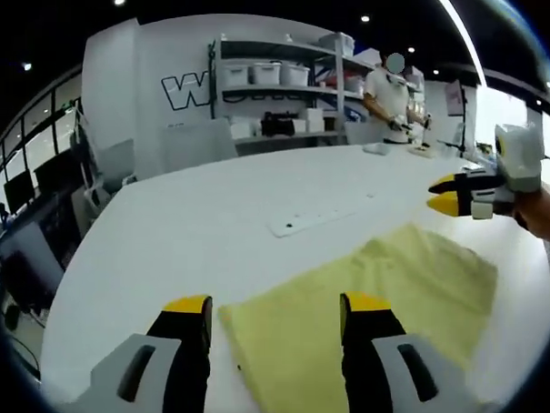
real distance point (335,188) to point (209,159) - 34.0 in.
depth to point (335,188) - 18.2 in.
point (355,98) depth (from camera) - 104.9 in.
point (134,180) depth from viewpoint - 55.5 in.
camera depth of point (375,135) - 48.7 in.
